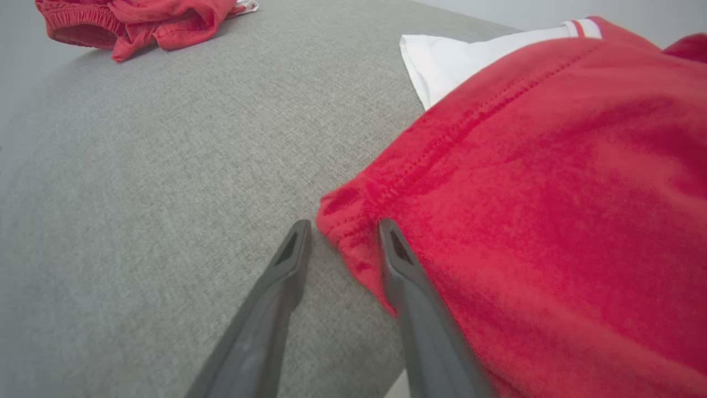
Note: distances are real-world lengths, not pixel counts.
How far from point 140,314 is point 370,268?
9.4cm

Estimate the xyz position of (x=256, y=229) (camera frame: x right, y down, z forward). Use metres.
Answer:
(-0.042, 0.004, 0.116)

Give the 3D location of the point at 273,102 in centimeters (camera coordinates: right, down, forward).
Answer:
(-4.9, -7.2, 16.6)

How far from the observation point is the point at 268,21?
0.25 meters

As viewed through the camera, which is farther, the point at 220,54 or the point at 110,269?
the point at 220,54

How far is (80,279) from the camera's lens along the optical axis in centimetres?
12.4

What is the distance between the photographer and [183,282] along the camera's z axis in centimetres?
11.0

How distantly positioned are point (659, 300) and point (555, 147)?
0.06 m

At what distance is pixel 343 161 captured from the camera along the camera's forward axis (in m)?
0.13

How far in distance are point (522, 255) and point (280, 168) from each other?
0.11 m

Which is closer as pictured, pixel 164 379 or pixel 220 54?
pixel 164 379

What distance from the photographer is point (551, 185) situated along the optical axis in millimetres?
104

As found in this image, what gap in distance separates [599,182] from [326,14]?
264 mm

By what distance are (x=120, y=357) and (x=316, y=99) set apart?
0.504 feet

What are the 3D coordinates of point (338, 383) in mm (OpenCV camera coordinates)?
(-5, 49, 81)

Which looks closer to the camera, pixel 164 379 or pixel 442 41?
pixel 164 379

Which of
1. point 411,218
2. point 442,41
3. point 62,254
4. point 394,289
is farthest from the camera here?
point 442,41

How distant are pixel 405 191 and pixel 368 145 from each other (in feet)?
0.11

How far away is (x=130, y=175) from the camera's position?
15.3cm

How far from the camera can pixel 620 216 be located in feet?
0.30

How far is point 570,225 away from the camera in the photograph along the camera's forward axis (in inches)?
3.79

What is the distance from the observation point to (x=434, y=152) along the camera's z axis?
4.71 inches

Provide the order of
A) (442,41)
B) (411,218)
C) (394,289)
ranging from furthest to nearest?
(442,41)
(411,218)
(394,289)
